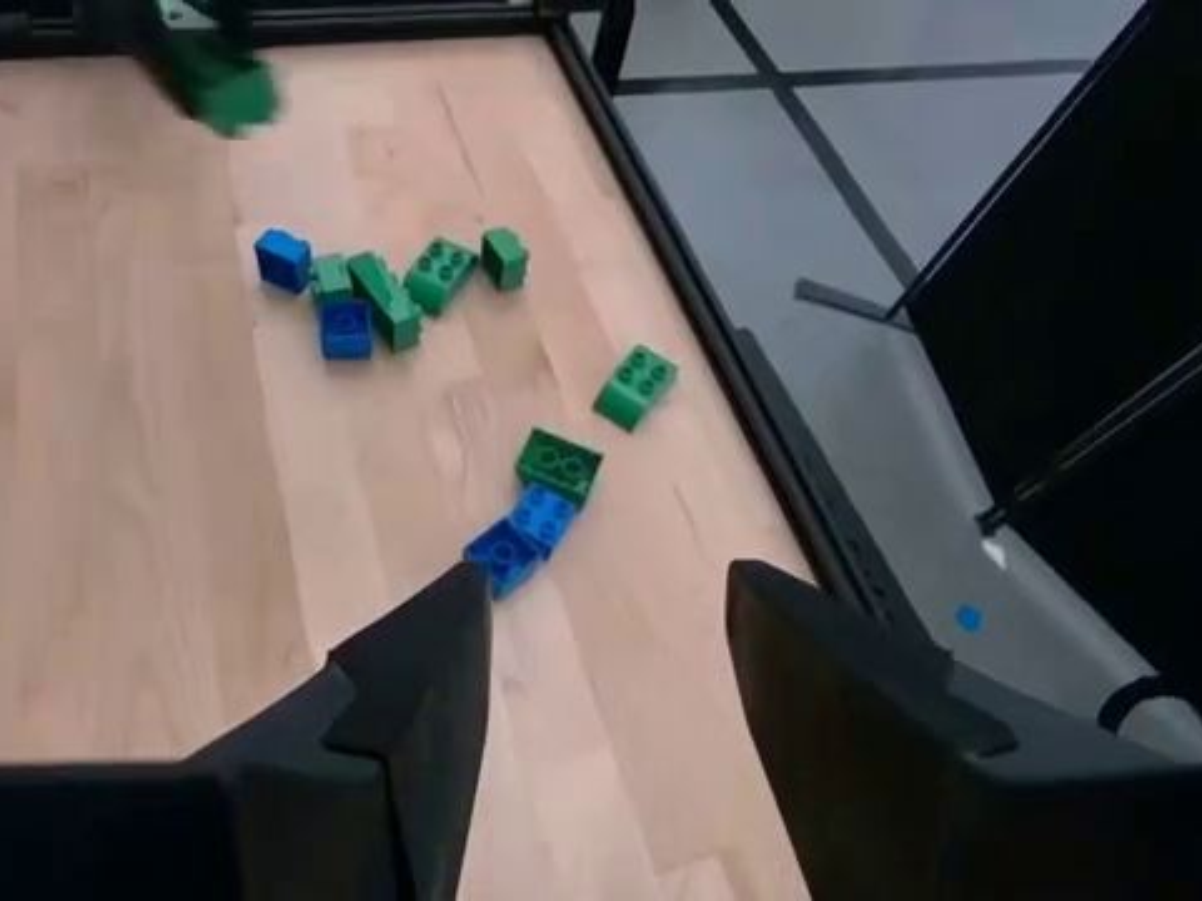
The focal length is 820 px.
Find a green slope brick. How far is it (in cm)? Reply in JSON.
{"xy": [441, 271], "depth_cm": 55.8}
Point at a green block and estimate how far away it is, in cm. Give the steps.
Position in the image: (642, 379)
Opposite edges: (613, 420), (658, 356)
Size in pixels = √((658 - 613)² + (420 - 356)²) = 78 px
Actual size ≈ 5.5 cm
Depth = focal length × actual size / size in pixels = 820 × 5.5 / 78 = 57.8 cm
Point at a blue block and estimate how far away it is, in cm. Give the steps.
Position in the image: (509, 561)
Opposite edges: (483, 533), (522, 581)
Size in pixels = √((522 - 483)² + (581 - 533)²) = 62 px
Actual size ≈ 3.5 cm
Depth = focal length × actual size / size in pixels = 820 × 3.5 / 62 = 46.3 cm
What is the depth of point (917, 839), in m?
0.066
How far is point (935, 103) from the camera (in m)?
2.408
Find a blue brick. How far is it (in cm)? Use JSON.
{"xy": [542, 516], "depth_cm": 47.3}
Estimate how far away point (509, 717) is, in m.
0.431
